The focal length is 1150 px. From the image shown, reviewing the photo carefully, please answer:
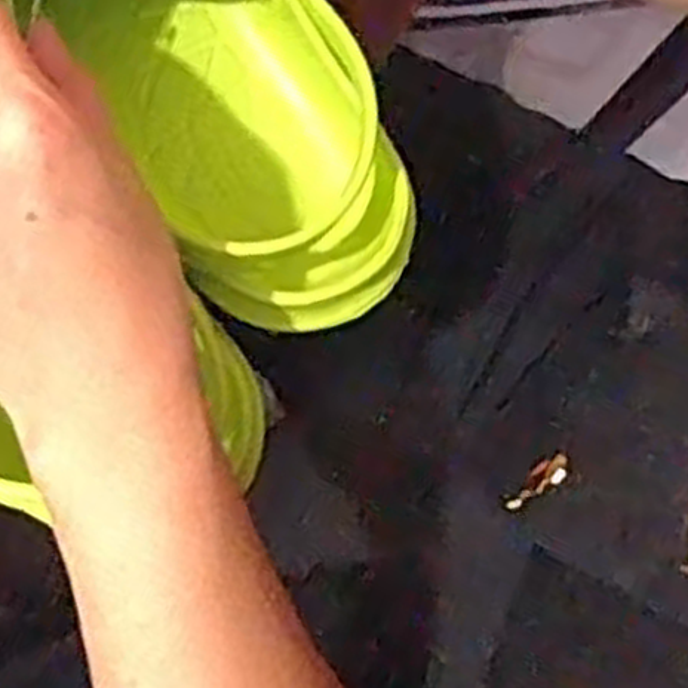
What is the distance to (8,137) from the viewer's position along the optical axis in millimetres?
285

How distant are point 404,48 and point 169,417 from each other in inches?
11.82

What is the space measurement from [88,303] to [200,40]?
0.15 metres

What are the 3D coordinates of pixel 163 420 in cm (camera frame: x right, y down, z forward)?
(-4.9, 2.0, 31.3)

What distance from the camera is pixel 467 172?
54.7 centimetres

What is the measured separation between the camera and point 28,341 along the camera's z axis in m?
0.31

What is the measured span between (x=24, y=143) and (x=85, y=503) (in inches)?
3.99

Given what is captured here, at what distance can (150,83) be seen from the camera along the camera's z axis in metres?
0.41

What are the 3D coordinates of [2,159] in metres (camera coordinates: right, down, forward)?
(-0.088, -0.047, 0.284)

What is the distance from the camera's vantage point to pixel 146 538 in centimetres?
31.3

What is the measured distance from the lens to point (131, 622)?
322mm

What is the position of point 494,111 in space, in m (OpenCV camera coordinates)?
(0.072, -0.112, 0.554)

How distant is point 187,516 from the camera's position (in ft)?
1.03

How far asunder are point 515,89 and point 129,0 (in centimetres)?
21.3

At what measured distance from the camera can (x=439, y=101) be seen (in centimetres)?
55.2

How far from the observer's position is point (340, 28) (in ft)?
1.25
